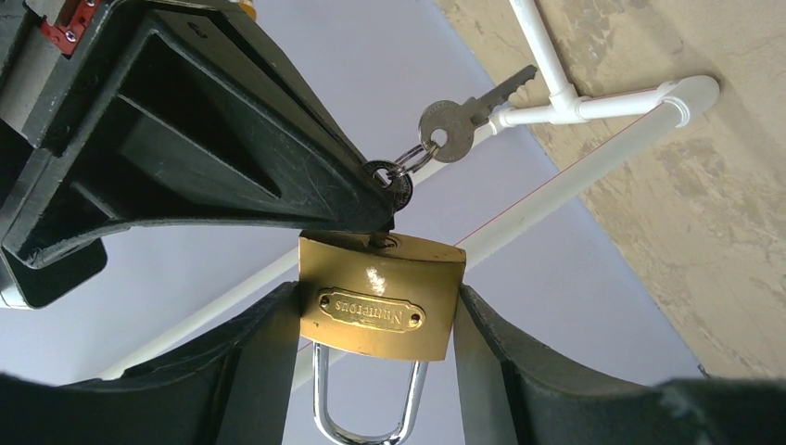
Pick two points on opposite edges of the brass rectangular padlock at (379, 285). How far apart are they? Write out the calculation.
True size ≈ 4.0 cm
Edge pixels: (374, 356), (383, 241)
Size in pixels = √((383 − 374)² + (356 − 241)²) = 115 px
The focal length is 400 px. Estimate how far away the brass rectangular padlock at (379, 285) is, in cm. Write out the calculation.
Distance from the camera = focal length × true size ÷ size in pixels = 400 × 4.0 ÷ 115 = 13.9 cm
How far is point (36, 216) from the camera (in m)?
0.121
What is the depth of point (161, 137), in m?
0.119
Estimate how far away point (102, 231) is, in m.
0.126
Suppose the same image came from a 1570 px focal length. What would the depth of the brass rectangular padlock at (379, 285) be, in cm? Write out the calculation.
Distance from the camera = focal length × true size ÷ size in pixels = 1570 × 4.0 ÷ 115 = 54.6 cm
